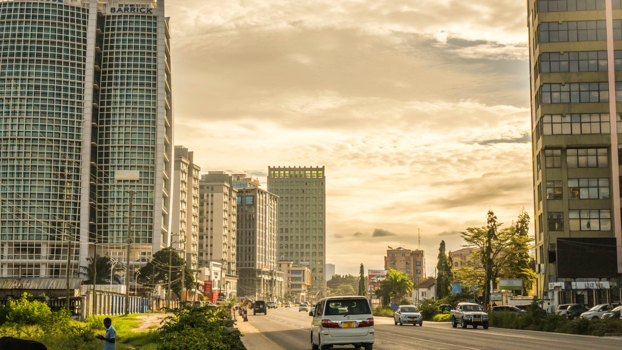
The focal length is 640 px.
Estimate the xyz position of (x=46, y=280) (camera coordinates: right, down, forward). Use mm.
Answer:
(-30459, 12122, 73375)

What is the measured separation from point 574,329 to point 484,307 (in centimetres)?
3316

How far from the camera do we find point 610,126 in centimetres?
7681

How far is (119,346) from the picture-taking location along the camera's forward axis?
86.4ft

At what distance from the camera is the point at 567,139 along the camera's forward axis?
77250 millimetres

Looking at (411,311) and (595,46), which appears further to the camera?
(595,46)

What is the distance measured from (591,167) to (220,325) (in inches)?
2693

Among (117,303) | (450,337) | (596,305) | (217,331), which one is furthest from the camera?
(117,303)

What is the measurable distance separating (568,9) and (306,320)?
5043 cm

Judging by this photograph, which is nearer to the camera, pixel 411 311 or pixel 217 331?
pixel 217 331

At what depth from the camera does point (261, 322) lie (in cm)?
5922

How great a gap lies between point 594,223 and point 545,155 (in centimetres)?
991

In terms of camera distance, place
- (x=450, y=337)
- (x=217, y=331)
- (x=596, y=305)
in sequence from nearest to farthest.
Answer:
1. (x=217, y=331)
2. (x=450, y=337)
3. (x=596, y=305)

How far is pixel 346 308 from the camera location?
76.0 ft

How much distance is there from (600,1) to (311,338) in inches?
2747

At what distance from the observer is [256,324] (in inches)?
2100

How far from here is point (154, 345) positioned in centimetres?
2661

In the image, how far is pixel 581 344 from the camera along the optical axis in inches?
1106

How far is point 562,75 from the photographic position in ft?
255

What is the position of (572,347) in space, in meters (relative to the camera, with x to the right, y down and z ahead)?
(10.45, 6.91, 25.55)

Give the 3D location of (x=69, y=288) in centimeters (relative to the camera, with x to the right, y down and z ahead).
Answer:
(-2159, 1013, 5697)

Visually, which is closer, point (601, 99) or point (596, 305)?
point (596, 305)

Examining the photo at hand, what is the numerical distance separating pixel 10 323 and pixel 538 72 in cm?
6801
